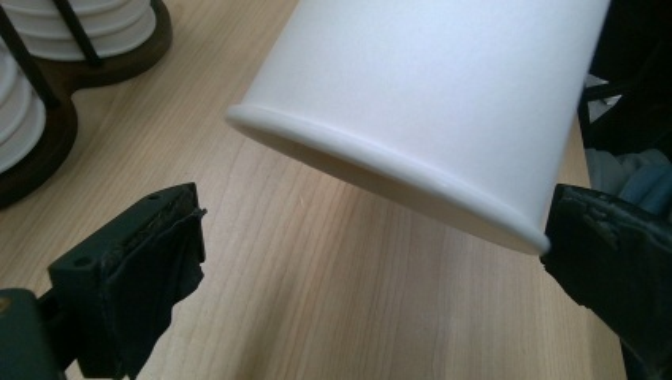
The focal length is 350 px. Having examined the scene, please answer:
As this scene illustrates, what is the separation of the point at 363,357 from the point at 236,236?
0.090 m

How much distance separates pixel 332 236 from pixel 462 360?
0.094m

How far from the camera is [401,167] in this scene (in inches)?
1.88

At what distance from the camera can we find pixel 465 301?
0.195 metres

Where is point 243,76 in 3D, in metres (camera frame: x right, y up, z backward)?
(-0.066, 0.081, -0.246)

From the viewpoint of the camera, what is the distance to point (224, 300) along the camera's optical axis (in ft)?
0.553

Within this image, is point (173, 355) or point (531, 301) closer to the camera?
point (173, 355)

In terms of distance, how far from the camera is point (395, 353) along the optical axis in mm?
173

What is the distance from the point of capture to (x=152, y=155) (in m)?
0.200

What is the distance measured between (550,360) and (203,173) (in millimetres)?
222

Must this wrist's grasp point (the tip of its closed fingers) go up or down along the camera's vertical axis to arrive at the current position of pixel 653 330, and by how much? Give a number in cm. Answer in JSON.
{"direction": "down", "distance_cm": 2.0}

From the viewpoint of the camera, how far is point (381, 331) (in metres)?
0.177

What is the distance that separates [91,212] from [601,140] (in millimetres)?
439

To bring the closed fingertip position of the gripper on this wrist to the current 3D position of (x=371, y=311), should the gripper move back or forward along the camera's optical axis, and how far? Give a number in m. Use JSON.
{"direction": "forward", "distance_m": 0.070}

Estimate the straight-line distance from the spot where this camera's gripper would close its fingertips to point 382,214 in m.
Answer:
0.103

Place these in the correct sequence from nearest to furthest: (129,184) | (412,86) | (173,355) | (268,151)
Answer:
(412,86) → (173,355) → (129,184) → (268,151)

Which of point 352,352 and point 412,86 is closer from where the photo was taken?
point 412,86

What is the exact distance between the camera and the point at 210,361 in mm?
154

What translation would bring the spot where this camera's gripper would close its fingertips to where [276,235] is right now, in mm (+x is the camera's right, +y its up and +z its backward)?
(-43, -23, -80)

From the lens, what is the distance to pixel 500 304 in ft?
0.652

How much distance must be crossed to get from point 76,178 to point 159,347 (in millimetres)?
103

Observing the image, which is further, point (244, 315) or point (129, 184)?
point (129, 184)

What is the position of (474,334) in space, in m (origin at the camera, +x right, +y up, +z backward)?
(0.076, -0.079, -0.187)

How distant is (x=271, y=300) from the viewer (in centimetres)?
17.3

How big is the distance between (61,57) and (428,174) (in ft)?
0.809

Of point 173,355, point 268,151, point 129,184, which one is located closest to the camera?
point 173,355

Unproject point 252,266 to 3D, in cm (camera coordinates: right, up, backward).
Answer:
(-4.3, -4.0, -18.0)
